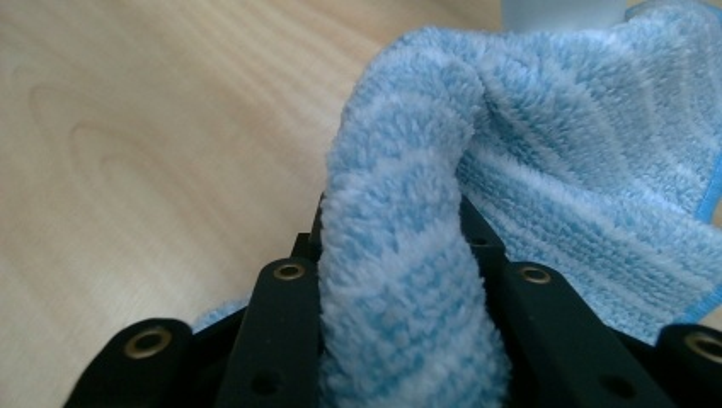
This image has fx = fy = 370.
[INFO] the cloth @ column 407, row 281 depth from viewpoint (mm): 68
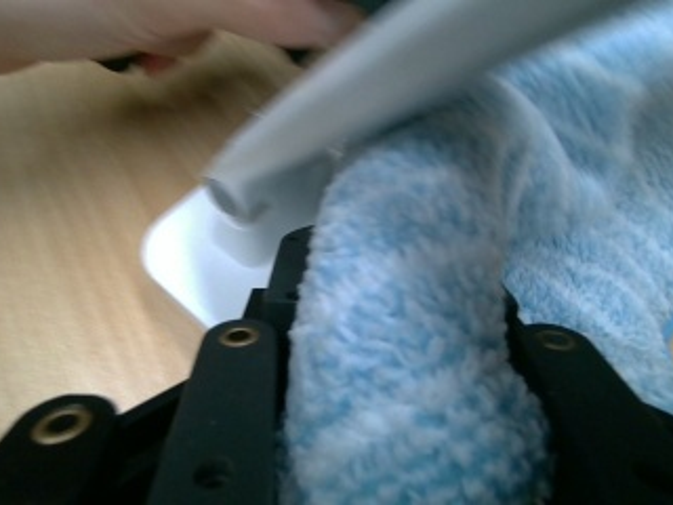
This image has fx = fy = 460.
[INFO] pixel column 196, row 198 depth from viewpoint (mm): 172
